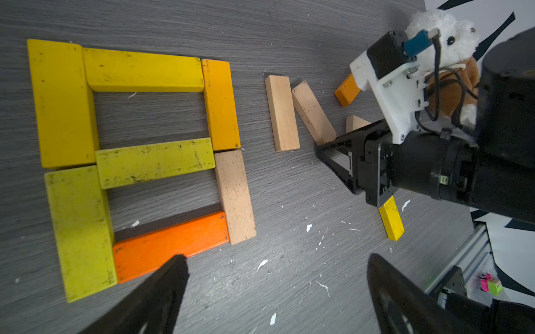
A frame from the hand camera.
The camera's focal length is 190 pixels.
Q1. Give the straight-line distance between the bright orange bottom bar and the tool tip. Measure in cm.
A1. About 11.5 centimeters from the bright orange bottom bar.

